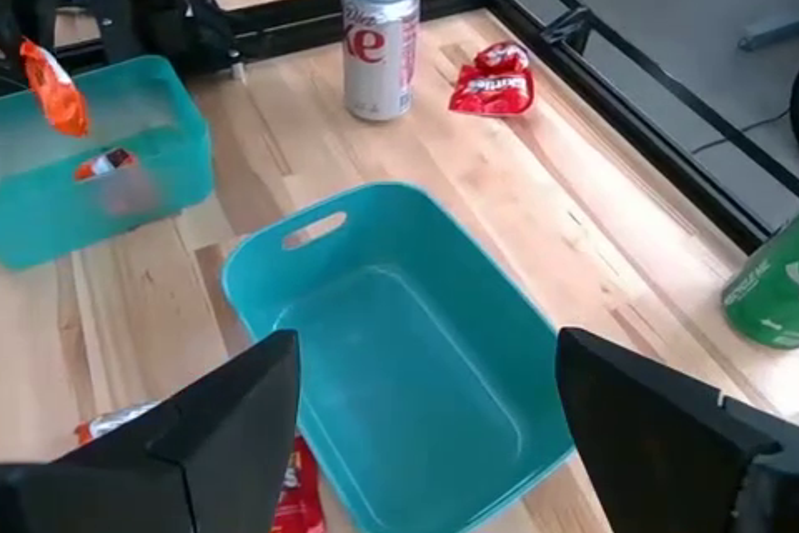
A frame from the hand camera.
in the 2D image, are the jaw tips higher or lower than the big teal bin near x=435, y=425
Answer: In the 2D image, the jaw tips appear higher than the big teal bin near x=435, y=425.
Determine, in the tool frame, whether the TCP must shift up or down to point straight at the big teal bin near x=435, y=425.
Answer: The gripper should go down.
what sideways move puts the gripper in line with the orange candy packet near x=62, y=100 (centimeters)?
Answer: 22.6cm left.
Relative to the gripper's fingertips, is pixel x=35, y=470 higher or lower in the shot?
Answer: Pixel x=35, y=470 is lower in the shot.
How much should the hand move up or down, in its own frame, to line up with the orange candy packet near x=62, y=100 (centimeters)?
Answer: Move the gripper 2.9cm up.
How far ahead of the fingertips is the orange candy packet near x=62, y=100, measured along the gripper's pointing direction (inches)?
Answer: Around 10.8in to go.
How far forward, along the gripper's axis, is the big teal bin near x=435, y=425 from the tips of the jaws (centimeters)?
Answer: Around 18.9cm forward.
